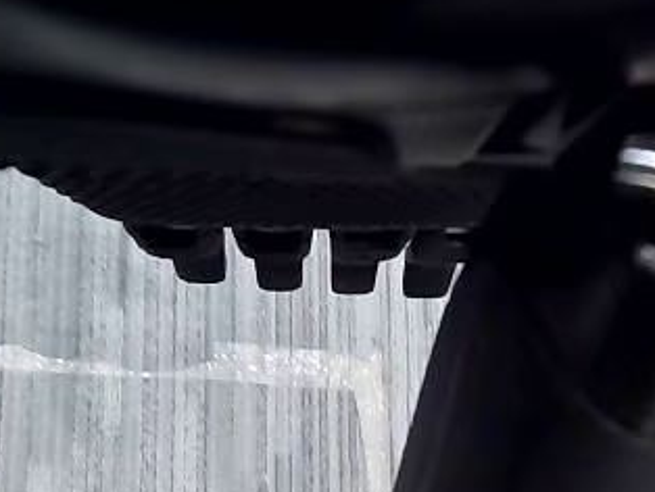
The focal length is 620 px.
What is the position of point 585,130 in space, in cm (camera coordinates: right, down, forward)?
(2.0, -0.9, 5.0)

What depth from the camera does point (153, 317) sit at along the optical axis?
22.17 inches

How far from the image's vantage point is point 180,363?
560 mm

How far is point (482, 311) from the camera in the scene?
0.05 m

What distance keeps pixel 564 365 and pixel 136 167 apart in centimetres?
4.0

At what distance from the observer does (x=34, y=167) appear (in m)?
0.06

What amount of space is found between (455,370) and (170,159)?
31mm

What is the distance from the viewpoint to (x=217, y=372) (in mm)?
572

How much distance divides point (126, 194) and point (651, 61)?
4.7 centimetres

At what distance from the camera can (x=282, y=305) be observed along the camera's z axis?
0.62 metres

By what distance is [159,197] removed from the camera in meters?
0.06

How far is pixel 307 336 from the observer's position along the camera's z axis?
24.36 inches

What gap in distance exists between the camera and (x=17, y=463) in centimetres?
48.6

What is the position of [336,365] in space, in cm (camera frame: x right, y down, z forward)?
(0.8, 12.2, 62.3)

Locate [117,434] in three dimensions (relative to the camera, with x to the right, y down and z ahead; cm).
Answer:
(-18.5, 16.4, 52.2)

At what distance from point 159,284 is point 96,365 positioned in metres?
0.09

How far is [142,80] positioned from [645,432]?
4.4 centimetres

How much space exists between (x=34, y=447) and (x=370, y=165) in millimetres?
534
